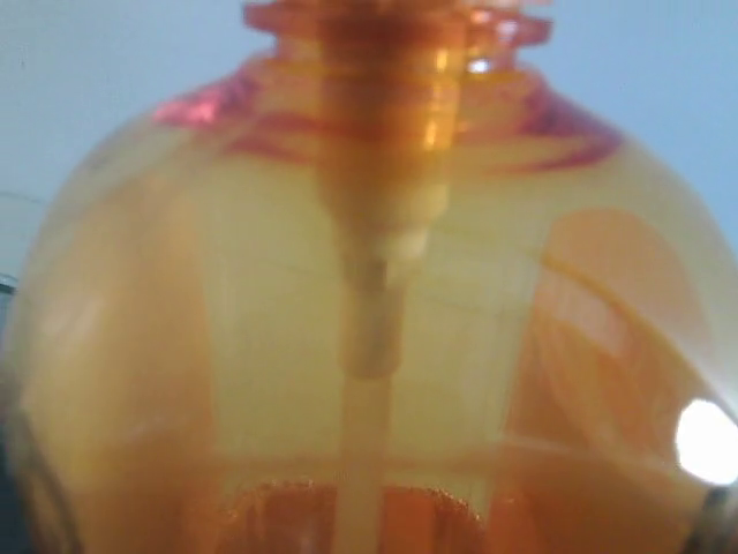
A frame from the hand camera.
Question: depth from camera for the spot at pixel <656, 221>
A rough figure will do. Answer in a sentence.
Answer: The distance from the camera to the spot at pixel <656, 221> is 396 mm.

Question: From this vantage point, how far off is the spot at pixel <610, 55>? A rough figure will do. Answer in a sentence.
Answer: The distance between the lens and the spot at pixel <610, 55> is 365 mm.

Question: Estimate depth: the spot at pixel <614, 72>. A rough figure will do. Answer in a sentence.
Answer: The spot at pixel <614, 72> lies at roughly 369 mm from the camera.

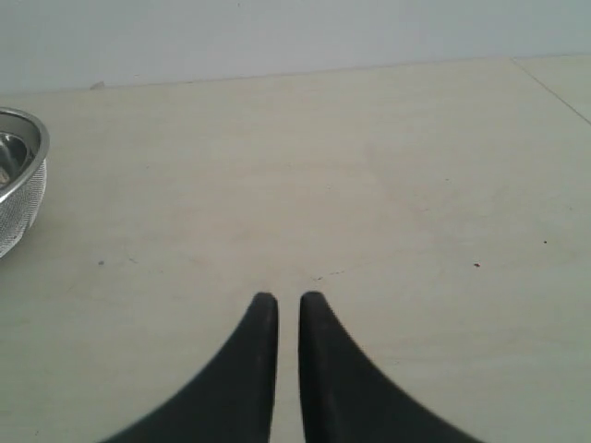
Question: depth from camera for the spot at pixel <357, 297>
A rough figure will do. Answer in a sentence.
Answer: The distance from the camera to the spot at pixel <357, 297> is 318 mm.

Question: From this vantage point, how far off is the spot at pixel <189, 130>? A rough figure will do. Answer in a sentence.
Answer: The distance between the lens and the spot at pixel <189, 130> is 533 mm.

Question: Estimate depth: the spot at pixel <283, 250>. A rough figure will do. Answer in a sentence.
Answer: The spot at pixel <283, 250> lies at roughly 361 mm from the camera.

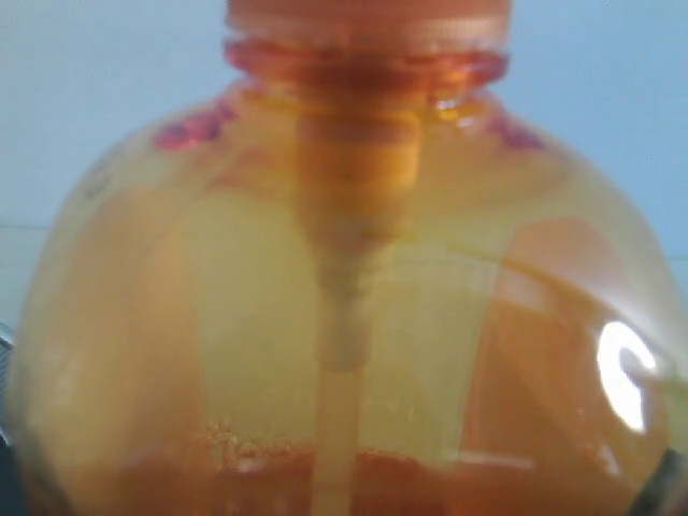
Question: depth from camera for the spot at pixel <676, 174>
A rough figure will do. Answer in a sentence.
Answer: The distance from the camera to the spot at pixel <676, 174> is 439 mm.

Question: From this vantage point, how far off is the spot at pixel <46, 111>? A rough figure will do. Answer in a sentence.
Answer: The distance between the lens and the spot at pixel <46, 111> is 407 mm.

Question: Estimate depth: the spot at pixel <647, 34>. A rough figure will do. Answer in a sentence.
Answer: The spot at pixel <647, 34> lies at roughly 382 mm from the camera.

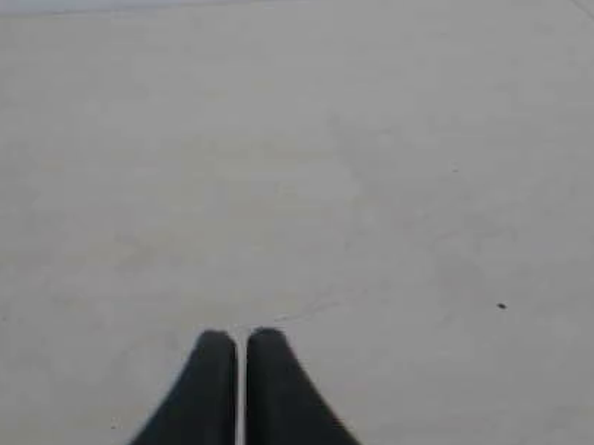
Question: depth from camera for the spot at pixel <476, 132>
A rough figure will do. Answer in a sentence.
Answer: The distance from the camera to the spot at pixel <476, 132> is 482 mm.

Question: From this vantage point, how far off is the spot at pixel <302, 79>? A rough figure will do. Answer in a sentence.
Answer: The distance between the lens and the spot at pixel <302, 79> is 532 mm.

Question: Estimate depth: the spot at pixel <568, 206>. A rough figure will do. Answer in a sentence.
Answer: The spot at pixel <568, 206> lies at roughly 424 mm from the camera.

